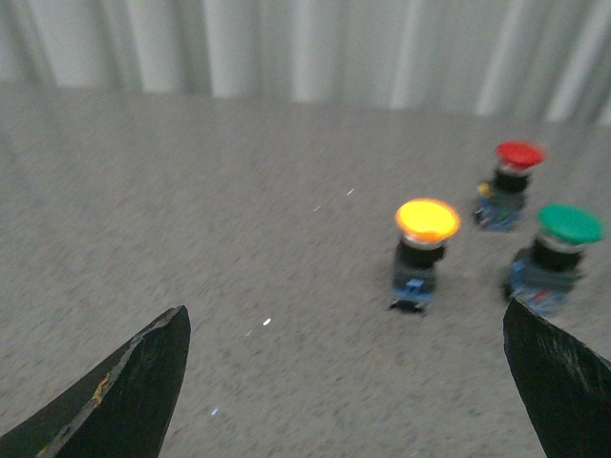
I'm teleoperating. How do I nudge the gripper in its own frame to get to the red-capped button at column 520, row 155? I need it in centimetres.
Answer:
Right by 17.1 cm, down by 3.1 cm, forward by 22.9 cm.
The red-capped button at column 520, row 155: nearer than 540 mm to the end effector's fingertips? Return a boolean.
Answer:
True
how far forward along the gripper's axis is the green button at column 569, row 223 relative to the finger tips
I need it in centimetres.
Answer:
13.2 cm.
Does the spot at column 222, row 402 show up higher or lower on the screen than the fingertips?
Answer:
Lower.
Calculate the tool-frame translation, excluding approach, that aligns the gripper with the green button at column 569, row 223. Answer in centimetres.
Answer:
Right by 15.8 cm, down by 4.4 cm.
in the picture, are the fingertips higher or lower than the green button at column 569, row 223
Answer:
Lower.
